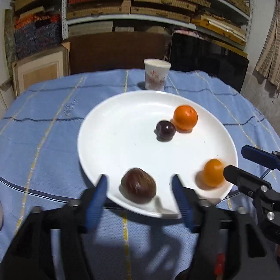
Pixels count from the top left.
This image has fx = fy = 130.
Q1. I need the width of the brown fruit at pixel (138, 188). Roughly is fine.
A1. roughly 4 centimeters

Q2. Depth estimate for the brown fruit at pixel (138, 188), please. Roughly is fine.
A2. roughly 13 centimeters

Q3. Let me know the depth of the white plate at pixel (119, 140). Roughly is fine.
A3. roughly 22 centimeters

